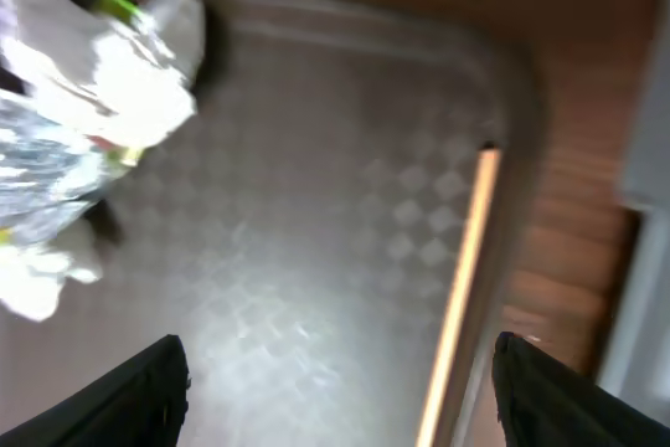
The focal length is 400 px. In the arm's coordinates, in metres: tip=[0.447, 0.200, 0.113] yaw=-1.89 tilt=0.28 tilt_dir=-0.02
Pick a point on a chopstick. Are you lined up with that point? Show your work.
Chopstick: at (459, 273)
Where the gripper would land: (352, 253)
Error right in the image ≈ 0.056 m
Error up in the image ≈ -0.010 m
Image right, in the arm's axes = (cos(yaw), sin(yaw)) = (cos(-1.89), sin(-1.89)) = (-0.314, -0.949)
Image up, in the arm's axes = (-sin(yaw), cos(yaw)) = (0.949, -0.314)
Move = error right × image right + error up × image up = 0.056 × (-0.314, -0.949) + (-0.010) × (0.949, -0.314) = (-0.027, -0.050) m
Goal = tip + move = (0.447, 0.200) + (-0.027, -0.050) = (0.420, 0.150) m
Length of the move = √((-0.027)² + (-0.050)²) = 0.057 m
Lined up (within 0.02 m)? 0.057 ≥ 0.02, so no
